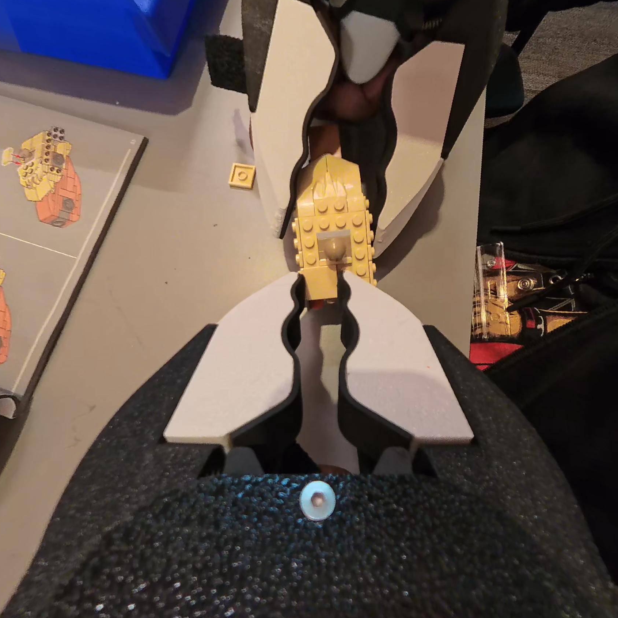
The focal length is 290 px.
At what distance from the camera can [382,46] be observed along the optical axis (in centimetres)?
12.9

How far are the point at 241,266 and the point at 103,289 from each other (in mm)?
90

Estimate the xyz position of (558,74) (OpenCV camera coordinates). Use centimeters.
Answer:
(94.8, -89.3, 104.2)

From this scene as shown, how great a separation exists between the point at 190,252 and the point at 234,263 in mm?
31

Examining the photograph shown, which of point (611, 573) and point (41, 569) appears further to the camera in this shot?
point (611, 573)

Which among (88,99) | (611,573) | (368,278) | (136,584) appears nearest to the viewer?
(136,584)

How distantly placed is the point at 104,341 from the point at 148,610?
0.19 meters

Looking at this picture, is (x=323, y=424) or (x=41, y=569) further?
(x=323, y=424)

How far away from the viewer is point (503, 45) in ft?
1.03

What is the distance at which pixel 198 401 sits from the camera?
7.2cm

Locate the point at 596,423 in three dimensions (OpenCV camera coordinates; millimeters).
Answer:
(156, 62, 153)

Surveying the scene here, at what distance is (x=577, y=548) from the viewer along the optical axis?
1.83 inches

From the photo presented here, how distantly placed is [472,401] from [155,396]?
2.99 inches

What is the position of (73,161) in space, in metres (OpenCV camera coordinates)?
(-0.161, -0.102, 0.208)

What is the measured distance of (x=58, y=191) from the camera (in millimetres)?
205

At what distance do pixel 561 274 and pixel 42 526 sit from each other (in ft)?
1.11

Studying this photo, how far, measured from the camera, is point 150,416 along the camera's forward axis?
0.07 meters

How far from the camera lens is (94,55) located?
0.21 metres

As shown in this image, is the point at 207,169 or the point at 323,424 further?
the point at 207,169

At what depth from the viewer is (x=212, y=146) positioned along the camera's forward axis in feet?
0.68

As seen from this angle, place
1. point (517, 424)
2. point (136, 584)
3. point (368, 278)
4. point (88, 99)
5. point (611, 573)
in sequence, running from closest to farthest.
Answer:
point (136, 584), point (517, 424), point (368, 278), point (611, 573), point (88, 99)

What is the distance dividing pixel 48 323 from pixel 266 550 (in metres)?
0.21

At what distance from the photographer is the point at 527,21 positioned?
0.749 ft
